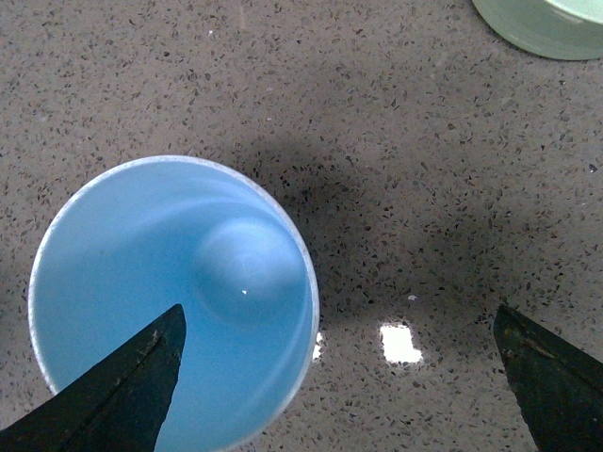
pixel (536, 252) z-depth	16.3 cm
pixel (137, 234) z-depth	12.4 cm
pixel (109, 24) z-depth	18.4 cm
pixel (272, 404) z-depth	9.5 cm
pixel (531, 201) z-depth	16.3 cm
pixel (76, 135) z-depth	18.3 cm
